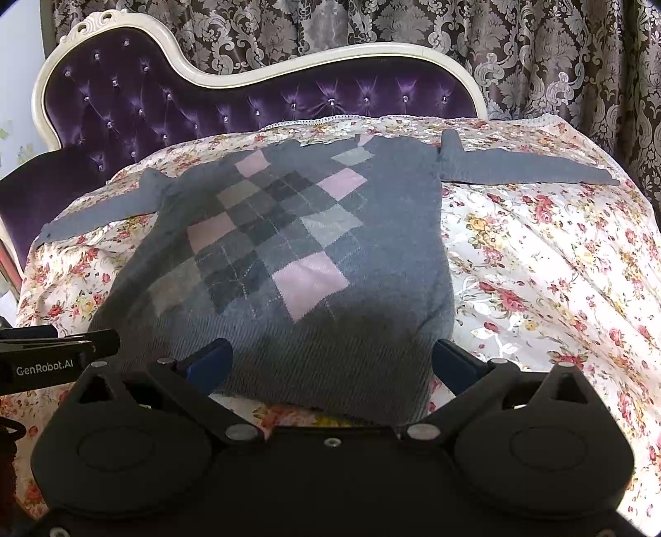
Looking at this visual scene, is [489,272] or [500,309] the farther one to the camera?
[489,272]

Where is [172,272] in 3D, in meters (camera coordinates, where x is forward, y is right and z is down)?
(0.276, -0.159, 0.000)

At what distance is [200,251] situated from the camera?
11.81 inches

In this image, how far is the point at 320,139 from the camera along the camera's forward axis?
1.856 feet

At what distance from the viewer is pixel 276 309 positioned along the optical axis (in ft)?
0.73

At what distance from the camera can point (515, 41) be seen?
52.0 centimetres

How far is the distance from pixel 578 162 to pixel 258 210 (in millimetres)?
588

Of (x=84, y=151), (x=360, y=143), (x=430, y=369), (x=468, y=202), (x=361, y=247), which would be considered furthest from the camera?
(x=84, y=151)

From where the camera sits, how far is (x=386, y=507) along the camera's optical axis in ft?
0.12

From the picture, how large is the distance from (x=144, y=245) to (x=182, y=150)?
1.385 ft

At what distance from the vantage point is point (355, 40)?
602 mm

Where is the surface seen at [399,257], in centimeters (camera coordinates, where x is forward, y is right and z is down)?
(26.9, 5.8, -1.3)

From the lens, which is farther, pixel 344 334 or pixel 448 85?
pixel 448 85

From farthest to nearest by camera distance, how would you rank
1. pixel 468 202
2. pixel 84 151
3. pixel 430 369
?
pixel 84 151, pixel 468 202, pixel 430 369

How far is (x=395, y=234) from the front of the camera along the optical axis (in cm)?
29.8

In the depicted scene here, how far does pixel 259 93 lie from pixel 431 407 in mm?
781

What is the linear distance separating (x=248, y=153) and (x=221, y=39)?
0.44 metres

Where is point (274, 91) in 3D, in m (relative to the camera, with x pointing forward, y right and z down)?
(0.672, -0.151, -0.453)

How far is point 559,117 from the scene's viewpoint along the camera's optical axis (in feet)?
1.84

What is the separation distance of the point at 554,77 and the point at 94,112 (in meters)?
1.23

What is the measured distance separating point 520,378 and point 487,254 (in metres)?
0.26

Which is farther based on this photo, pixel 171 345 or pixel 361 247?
pixel 361 247

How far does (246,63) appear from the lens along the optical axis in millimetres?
673
